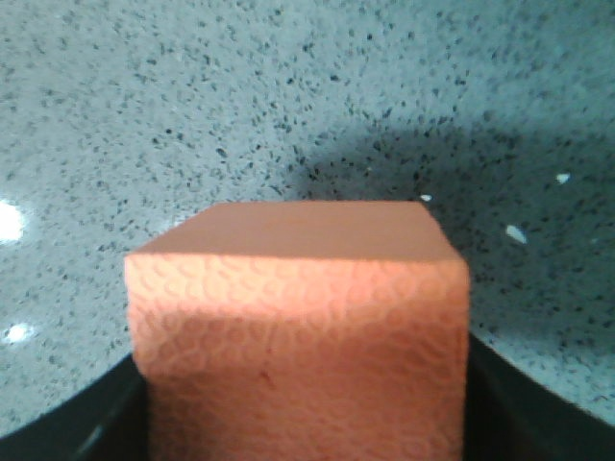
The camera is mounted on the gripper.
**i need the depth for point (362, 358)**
0.081 metres

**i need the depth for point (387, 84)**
0.159 metres

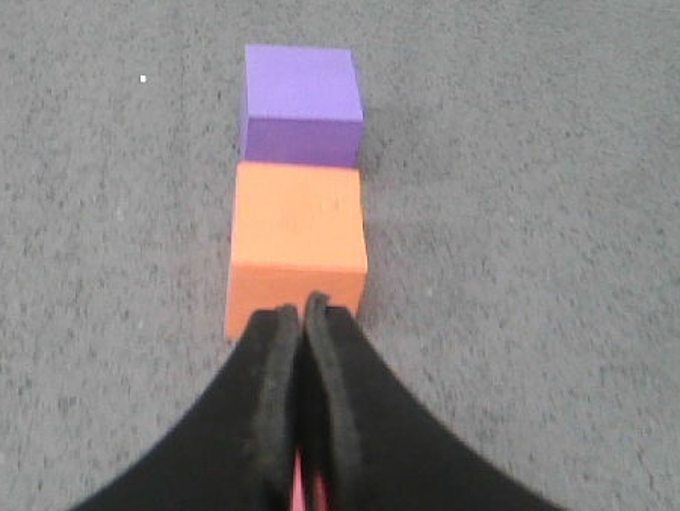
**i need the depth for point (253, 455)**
0.077 metres

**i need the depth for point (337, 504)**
0.076 metres

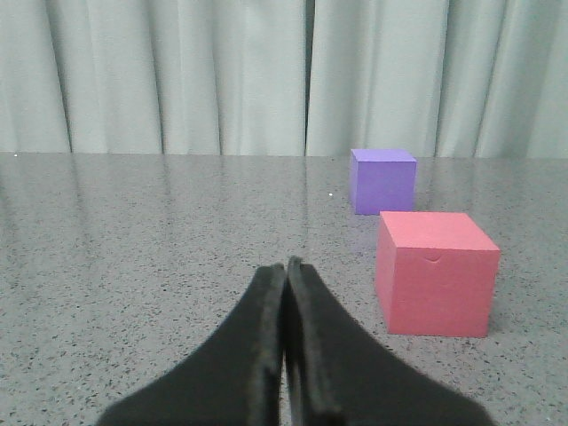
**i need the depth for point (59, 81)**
0.707 metres

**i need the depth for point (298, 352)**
0.089 metres

